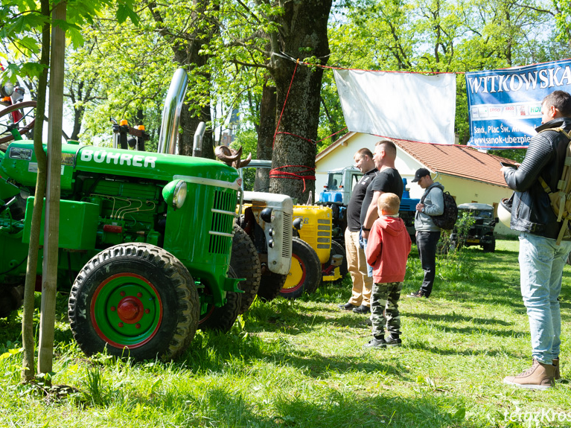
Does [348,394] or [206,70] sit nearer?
[348,394]

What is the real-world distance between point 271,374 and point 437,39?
33244mm

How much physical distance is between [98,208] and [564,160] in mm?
3280

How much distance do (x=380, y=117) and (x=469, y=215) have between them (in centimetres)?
789

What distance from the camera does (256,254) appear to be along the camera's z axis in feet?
17.5

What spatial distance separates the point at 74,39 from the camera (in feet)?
9.34

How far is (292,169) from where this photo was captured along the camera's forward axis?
8.77 metres

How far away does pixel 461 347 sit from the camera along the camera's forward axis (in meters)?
4.90

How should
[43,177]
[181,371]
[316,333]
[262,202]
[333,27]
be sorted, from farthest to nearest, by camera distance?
[333,27] → [262,202] → [316,333] → [181,371] → [43,177]

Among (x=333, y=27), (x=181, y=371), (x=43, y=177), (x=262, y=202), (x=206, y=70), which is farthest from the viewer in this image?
(x=333, y=27)

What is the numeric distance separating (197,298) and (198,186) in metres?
0.89

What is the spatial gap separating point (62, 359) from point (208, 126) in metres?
10.5

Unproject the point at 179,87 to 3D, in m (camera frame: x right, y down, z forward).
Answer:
(-0.90, -1.08, 4.85)

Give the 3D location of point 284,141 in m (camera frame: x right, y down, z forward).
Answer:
(-0.02, -1.13, 8.83)

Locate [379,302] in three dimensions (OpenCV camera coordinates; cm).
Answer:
(78, 74, 471)

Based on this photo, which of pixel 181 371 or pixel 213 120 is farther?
pixel 213 120

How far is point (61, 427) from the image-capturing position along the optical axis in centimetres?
265

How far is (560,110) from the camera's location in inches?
151

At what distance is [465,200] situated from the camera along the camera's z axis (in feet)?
98.4

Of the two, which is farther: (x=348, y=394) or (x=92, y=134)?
(x=92, y=134)

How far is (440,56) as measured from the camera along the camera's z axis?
113ft

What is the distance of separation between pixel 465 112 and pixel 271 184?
92.4 feet

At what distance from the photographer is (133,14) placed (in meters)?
2.84
